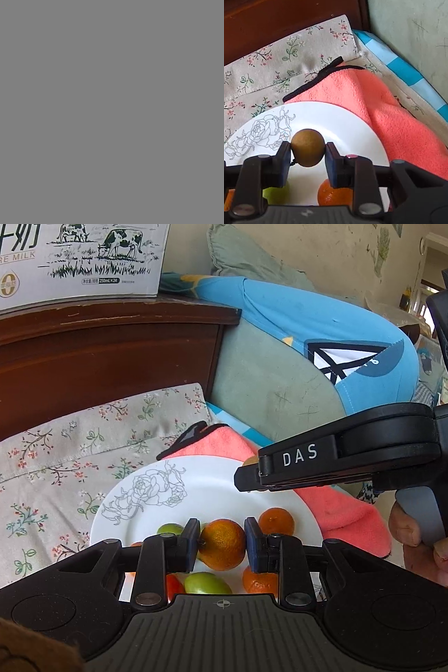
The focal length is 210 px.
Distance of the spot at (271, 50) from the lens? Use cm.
31.7 centimeters

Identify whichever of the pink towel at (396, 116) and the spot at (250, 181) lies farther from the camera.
the pink towel at (396, 116)

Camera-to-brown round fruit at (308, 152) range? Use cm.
13.3 centimeters

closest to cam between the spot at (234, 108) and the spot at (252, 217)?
the spot at (252, 217)

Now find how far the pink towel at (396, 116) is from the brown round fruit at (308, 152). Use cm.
11.9 centimeters

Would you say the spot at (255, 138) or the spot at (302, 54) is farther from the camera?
the spot at (302, 54)

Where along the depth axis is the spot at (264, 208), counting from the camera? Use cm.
6.0 centimeters

